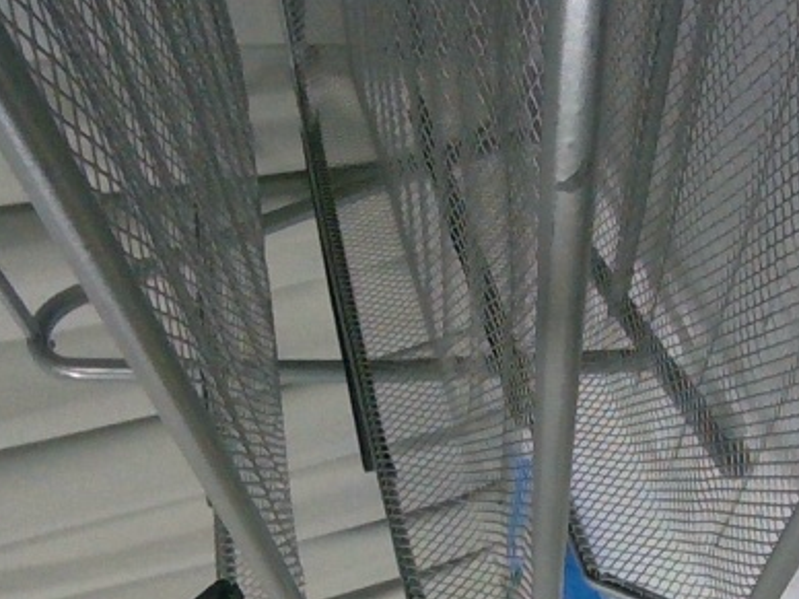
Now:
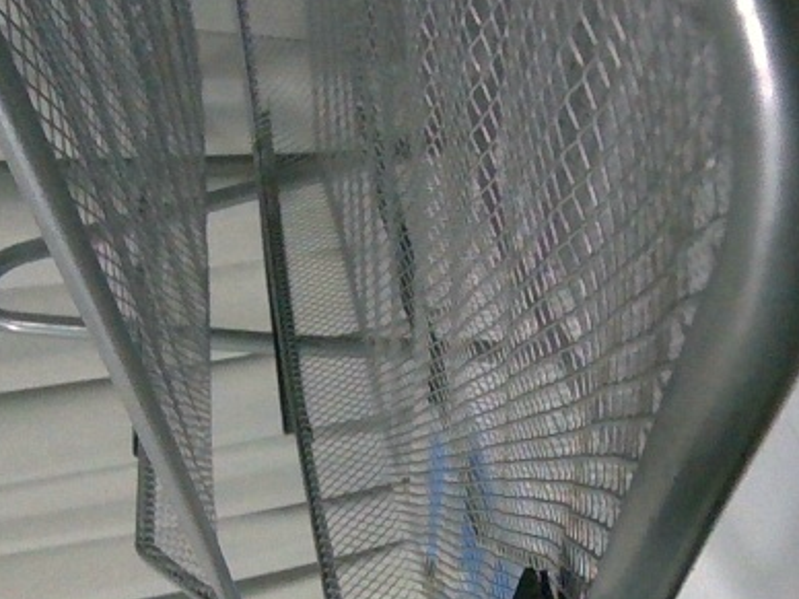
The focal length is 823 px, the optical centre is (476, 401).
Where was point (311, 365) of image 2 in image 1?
[390, 406]
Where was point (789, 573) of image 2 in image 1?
out of view
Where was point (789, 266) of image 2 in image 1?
moved
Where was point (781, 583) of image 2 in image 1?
out of view
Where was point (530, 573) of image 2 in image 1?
on the gripper
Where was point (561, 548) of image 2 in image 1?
moved
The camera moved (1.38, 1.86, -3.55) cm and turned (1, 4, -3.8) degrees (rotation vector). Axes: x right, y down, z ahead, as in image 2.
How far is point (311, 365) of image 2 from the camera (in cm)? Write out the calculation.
Match in image 1: (390, 406)
Lens distortion: small
With the camera's turn undone = (390, 406) rotated by (-1, -4, 3.8) degrees = (331, 413)
Shift in y = 413 - 365 = 48 px
Pixels from centre = 413 - 401 = 12 px
Depth = (focal length * move down - pixels from centre * move ahead) / shift = (823 * 1.86 - 12 * (-3.55)) / 48 = (1530.78 - (-42.6)) / 48 = 1573.38 / 48 = 32.8 cm
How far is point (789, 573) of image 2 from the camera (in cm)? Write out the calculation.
Match in image 1: out of view, so can't triangulate
Estimated depth: about 23.6 cm
